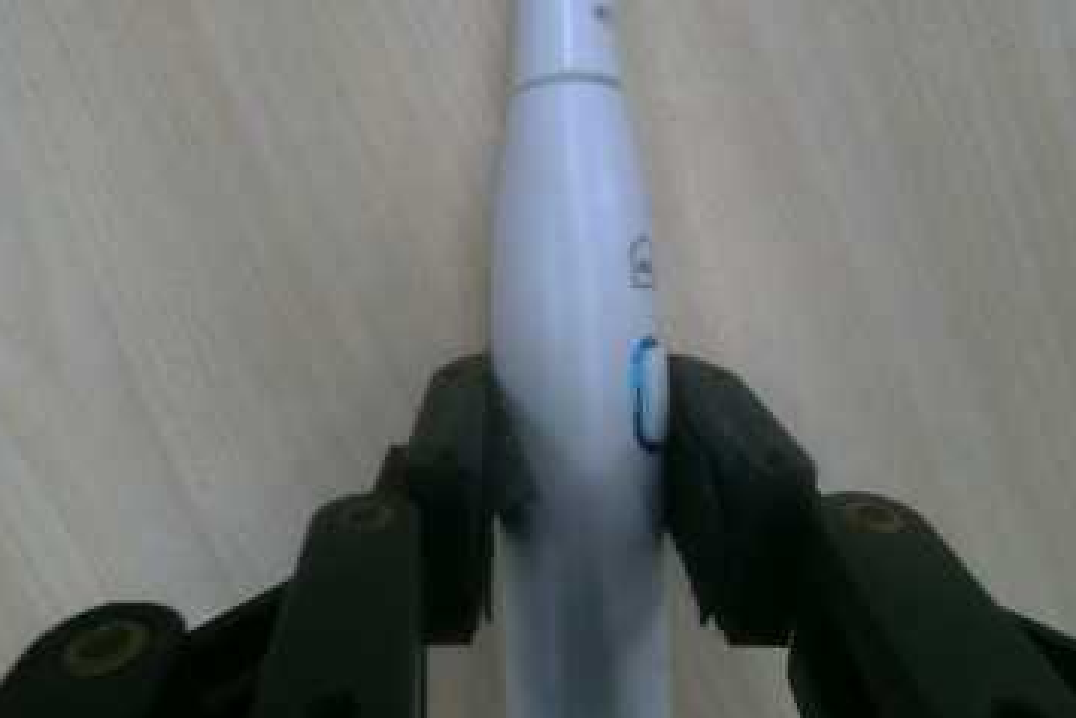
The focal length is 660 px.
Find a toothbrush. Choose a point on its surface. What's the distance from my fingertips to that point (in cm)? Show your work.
Where the fingertips would meet: at (568, 413), depth ≈ 11.2 cm
Toothbrush: at (577, 355), depth ≈ 8.3 cm
Ahead = object depth - fingertip depth = 8.3 - 11.2 = -2.9 cm
Right of the fingertips ≈ -0.1 cm
Down from the fingertips ≈ -0.9 cm
Total distance = sqrt(ahead^2 + right^2 + down^2) = sqrt((-2.9)^2 + (-0.1)^2 + (-0.9)^2) = 3.0 cm
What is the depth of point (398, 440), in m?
0.115
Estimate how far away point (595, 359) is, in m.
0.083
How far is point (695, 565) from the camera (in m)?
0.083
